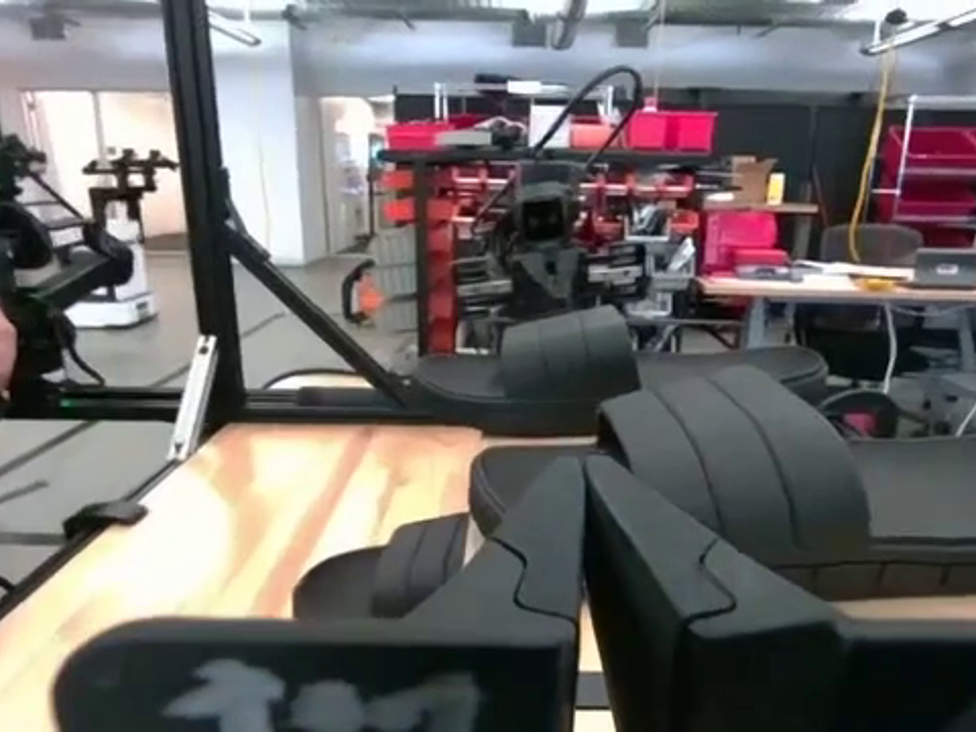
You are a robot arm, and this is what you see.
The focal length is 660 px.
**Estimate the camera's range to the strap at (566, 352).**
It's 37.6 centimeters away.

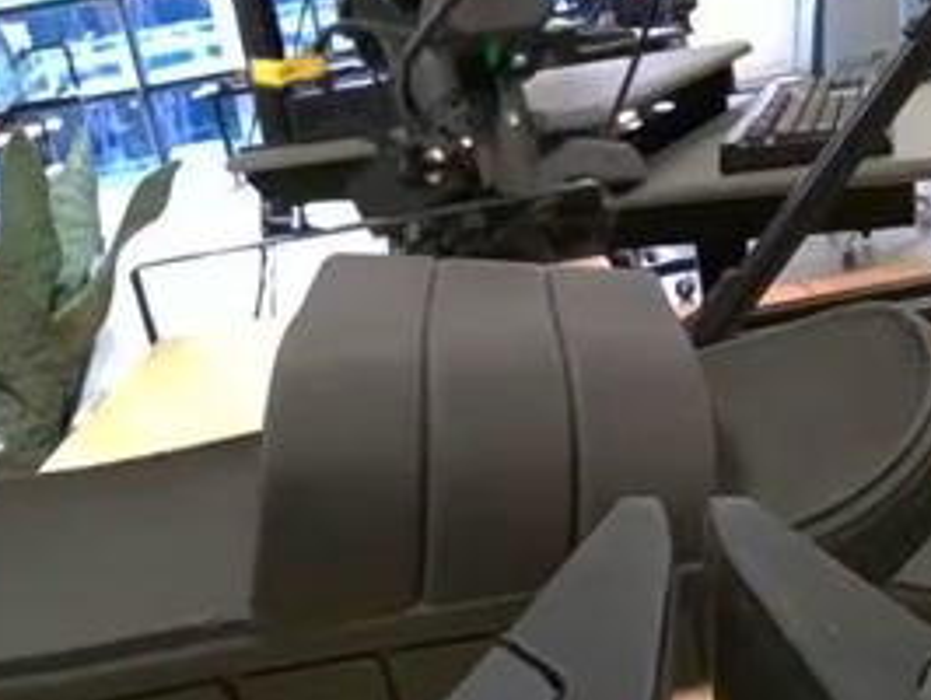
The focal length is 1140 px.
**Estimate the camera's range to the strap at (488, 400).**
It's 17.0 centimeters away.

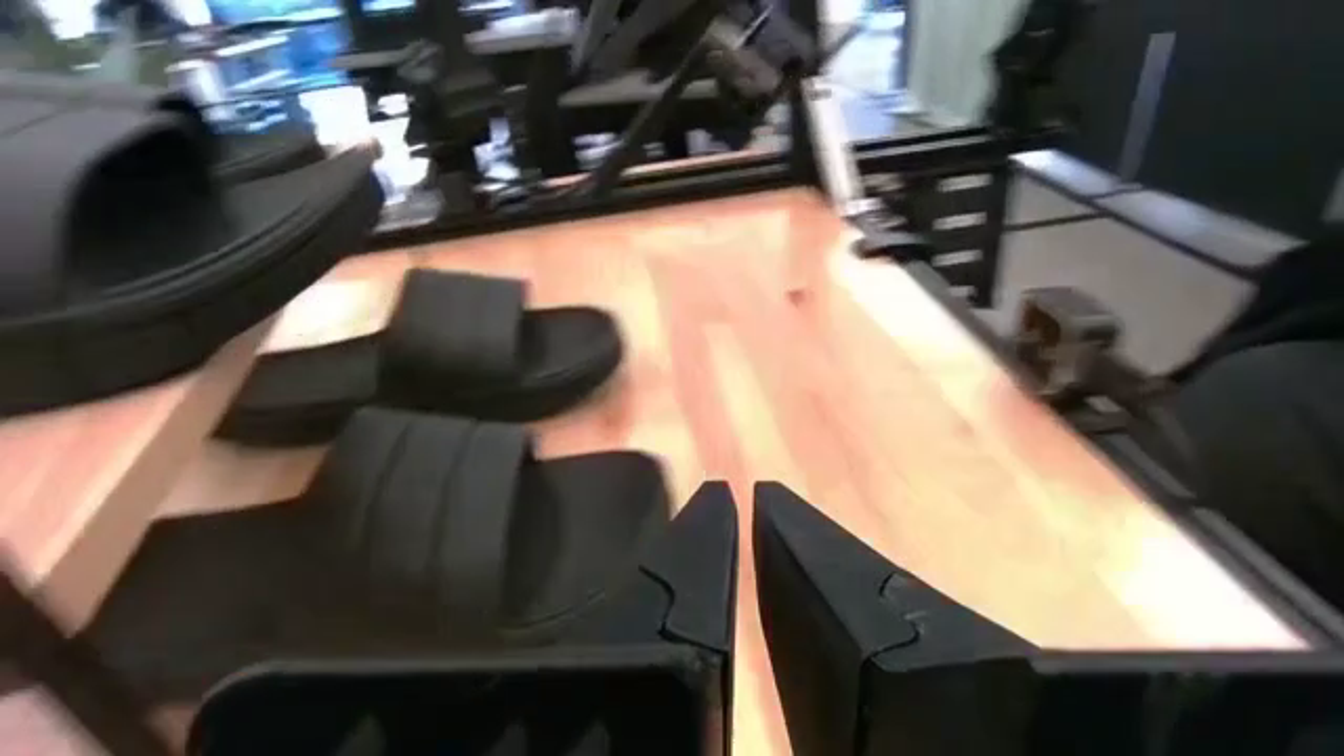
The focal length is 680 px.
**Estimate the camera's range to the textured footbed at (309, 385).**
It's 41.9 centimeters away.

